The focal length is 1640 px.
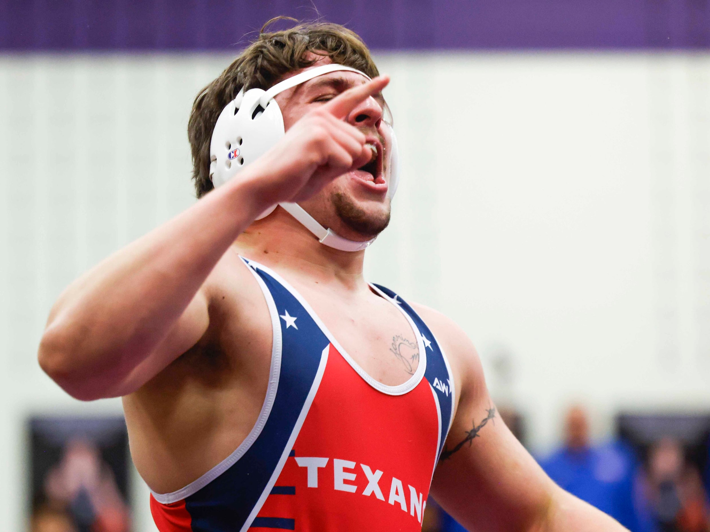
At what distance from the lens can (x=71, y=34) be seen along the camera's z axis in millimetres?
12783

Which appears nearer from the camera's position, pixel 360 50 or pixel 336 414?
pixel 336 414

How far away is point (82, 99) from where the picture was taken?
44.1ft

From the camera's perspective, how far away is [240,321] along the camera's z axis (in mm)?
2981

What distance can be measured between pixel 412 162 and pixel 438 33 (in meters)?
1.23

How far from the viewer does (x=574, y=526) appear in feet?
12.6

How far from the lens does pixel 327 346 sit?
126 inches

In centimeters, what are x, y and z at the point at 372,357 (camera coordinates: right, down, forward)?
(4, 19, 341)

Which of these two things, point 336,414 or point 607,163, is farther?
point 607,163

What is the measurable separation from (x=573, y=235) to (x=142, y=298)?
11660 mm

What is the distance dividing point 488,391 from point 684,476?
28.5 feet

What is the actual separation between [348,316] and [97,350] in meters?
1.28

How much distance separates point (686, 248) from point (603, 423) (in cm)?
160

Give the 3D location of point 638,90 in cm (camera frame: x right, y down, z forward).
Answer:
(240, -149, 1393)

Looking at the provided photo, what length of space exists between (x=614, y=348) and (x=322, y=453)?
10670mm

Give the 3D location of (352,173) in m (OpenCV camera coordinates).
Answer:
(0.00, -0.21, 3.77)

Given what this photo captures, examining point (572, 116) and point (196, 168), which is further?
point (572, 116)

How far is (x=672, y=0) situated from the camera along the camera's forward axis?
13247 mm

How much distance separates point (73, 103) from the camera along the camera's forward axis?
13.4 meters

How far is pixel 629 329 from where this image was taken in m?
13.4

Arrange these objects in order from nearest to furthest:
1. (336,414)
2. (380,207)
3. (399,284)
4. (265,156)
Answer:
(265,156) → (336,414) → (380,207) → (399,284)

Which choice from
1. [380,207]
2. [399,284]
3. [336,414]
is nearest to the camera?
[336,414]

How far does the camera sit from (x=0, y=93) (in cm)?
1364
